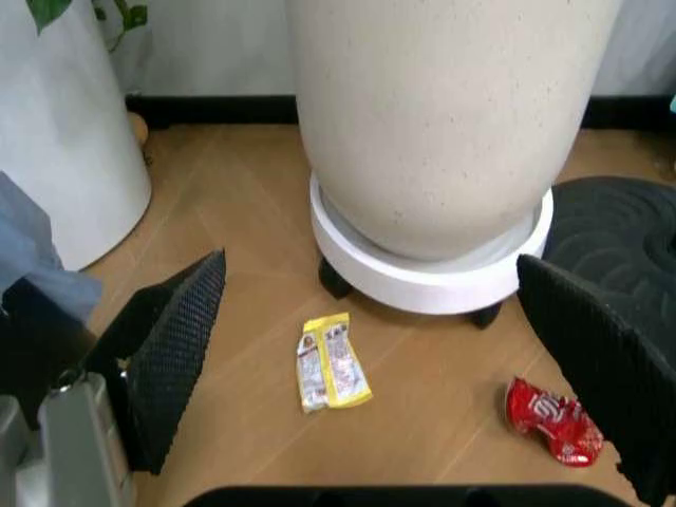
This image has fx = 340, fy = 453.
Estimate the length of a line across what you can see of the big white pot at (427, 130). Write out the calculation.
Actual span: about 36.3 cm
Edge pixels: (301, 130), (578, 130)
Span in pixels = 578 - 301 = 277 px
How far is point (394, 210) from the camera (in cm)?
46.4
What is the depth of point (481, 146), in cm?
38.3
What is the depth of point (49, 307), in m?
0.247
